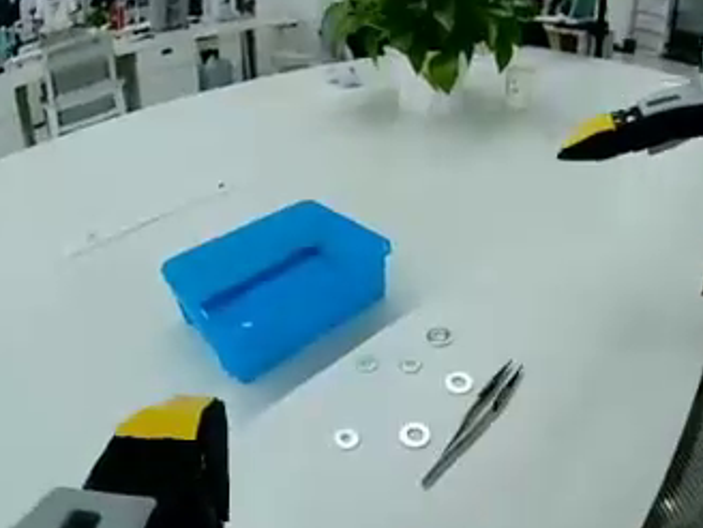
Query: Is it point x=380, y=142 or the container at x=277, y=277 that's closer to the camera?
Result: the container at x=277, y=277
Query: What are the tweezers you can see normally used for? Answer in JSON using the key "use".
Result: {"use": "gripping and picking up small objects"}
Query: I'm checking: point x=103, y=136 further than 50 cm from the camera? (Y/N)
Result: Y
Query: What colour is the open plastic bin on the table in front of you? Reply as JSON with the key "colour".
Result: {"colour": "blue"}
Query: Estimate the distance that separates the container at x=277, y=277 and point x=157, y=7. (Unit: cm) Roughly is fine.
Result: 344 cm
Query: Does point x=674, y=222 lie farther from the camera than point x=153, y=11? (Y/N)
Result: N
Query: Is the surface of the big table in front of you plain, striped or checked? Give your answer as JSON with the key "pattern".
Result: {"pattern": "plain"}
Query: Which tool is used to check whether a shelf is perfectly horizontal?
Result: A spirit level
